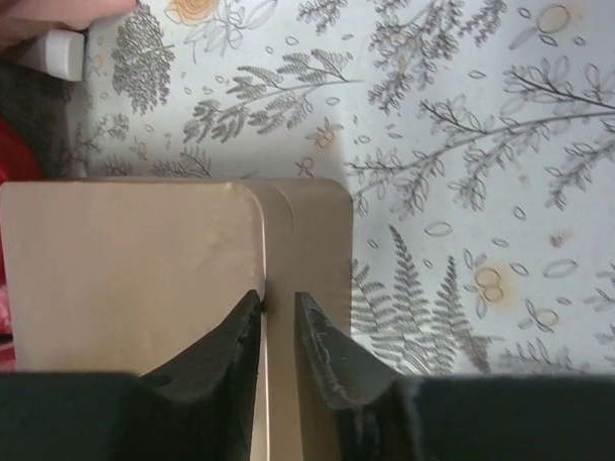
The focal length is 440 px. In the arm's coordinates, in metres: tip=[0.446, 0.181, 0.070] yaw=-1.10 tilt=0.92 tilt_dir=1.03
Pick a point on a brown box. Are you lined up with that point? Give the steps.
Brown box: at (138, 254)
Spot straight below the gripper: (342, 277)
Offset right in the picture: about -0.075 m
Offset up in the picture: about 0.010 m
Picture right, in the arm's axes = (cos(yaw), sin(yaw)) = (cos(-1.10), sin(-1.10)) = (0.454, -0.891)
Picture up, in the arm's axes = (-sin(yaw), cos(yaw)) = (0.891, 0.454)
Move = offset right * picture right + offset up * picture up = -0.075 * (0.454, -0.891) + 0.010 * (0.891, 0.454) = (-0.025, 0.071) m
New position = tip + move = (0.446, 0.181) + (-0.025, 0.071) = (0.421, 0.252) m
Distance to move = sqrt((-0.025)^2 + 0.071^2) = 0.075 m
Lined up (within 0.02 m)? 0.075 >= 0.02, so no
